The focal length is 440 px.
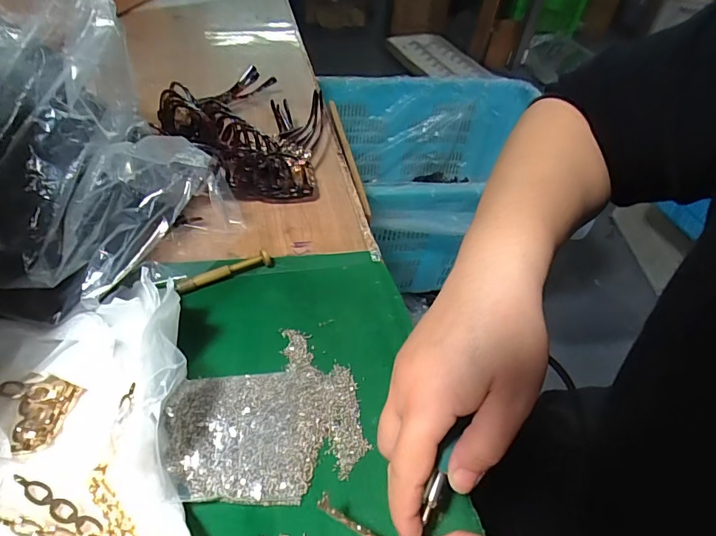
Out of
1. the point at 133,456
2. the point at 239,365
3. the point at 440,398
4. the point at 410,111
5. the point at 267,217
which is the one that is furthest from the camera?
the point at 410,111

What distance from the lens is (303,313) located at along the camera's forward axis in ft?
1.142

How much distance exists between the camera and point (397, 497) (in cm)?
21.3

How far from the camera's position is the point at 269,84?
592mm

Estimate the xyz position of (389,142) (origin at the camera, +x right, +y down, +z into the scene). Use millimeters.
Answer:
(87, -349, 1252)

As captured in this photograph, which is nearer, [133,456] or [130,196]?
[133,456]

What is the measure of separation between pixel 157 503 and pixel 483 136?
3.974 ft

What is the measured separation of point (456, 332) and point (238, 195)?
0.295m

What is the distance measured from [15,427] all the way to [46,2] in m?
0.287

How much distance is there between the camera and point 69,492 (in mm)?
223

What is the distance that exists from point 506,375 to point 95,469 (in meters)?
0.222

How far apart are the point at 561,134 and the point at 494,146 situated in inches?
39.94

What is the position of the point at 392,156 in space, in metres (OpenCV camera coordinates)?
(0.098, -0.315, 1.280)

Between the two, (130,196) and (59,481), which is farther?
(130,196)

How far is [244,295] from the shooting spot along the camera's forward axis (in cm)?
35.5

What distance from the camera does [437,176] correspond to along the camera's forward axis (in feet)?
4.307

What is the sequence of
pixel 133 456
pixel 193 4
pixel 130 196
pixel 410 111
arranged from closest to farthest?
pixel 133 456, pixel 130 196, pixel 193 4, pixel 410 111

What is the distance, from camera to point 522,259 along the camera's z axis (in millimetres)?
229

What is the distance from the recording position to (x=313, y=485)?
0.851 feet

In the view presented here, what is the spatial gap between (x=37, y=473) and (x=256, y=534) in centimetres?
11.9

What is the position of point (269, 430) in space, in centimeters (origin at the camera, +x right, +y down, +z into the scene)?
(-5.5, 10.2, 27.2)

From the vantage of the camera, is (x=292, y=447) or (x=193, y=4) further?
(x=193, y=4)

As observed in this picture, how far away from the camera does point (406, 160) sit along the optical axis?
4.247 ft
